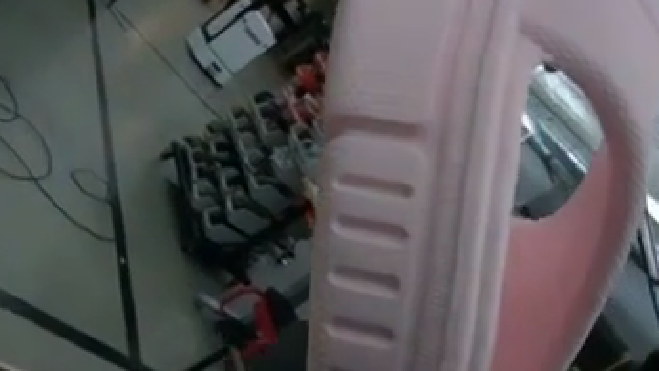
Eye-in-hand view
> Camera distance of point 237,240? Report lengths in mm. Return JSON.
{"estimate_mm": 3446}
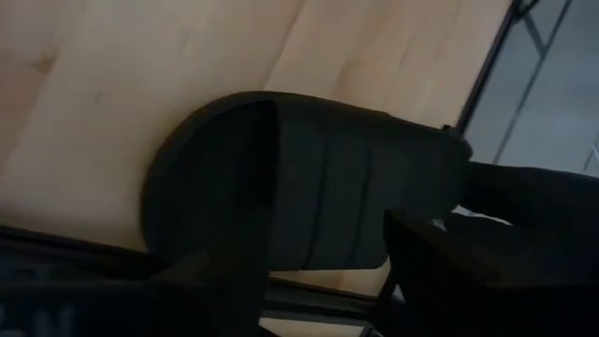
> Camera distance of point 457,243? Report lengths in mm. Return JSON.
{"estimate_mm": 76}
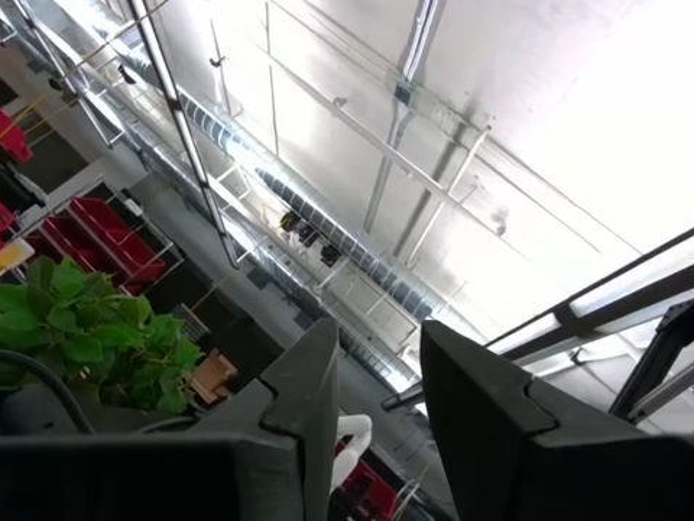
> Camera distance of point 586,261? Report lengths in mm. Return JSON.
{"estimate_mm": 2849}
